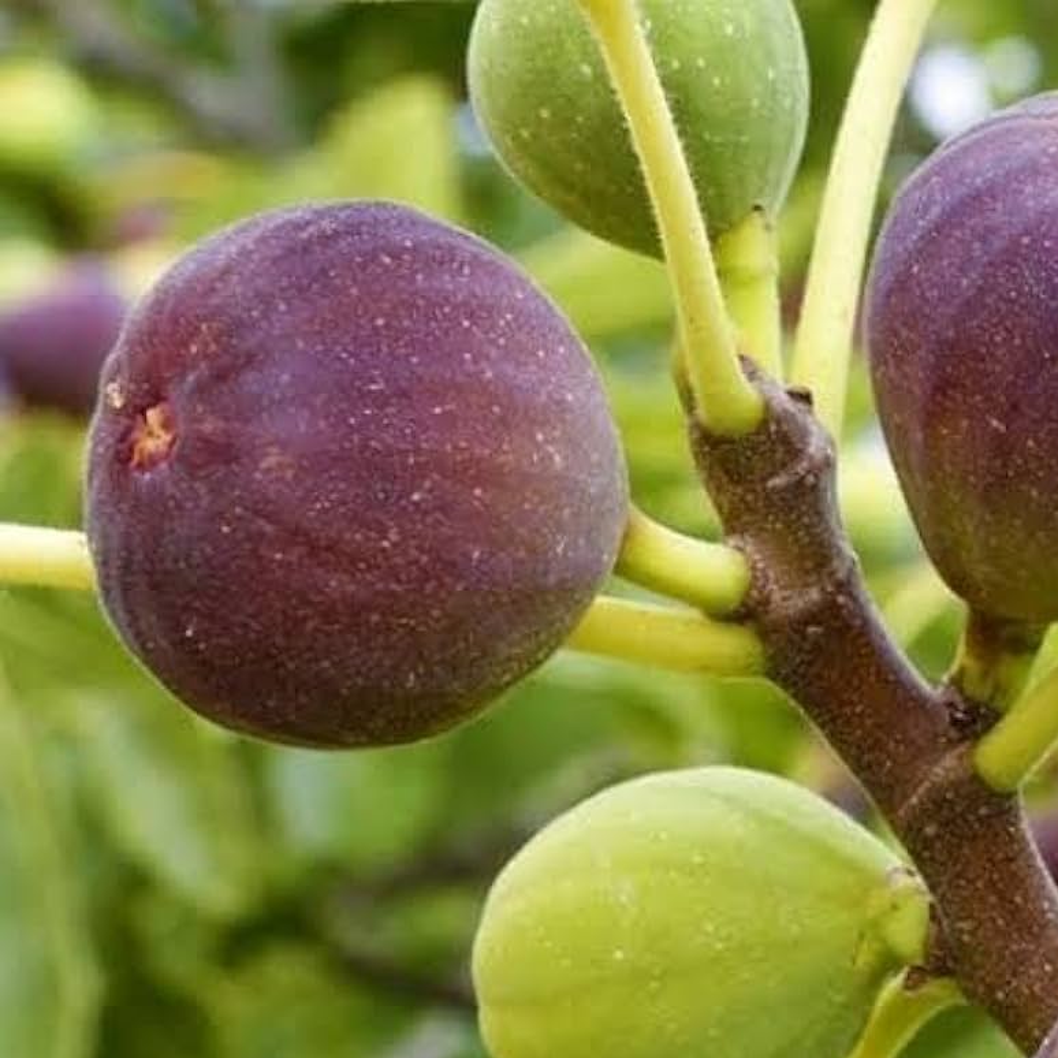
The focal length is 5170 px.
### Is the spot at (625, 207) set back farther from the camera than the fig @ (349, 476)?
Yep

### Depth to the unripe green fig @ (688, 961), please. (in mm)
486 mm

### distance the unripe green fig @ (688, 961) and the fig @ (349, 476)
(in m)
0.078 m

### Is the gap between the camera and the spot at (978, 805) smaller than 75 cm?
Yep

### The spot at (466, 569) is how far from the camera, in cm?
43.2 cm

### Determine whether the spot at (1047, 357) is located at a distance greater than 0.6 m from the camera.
Nope

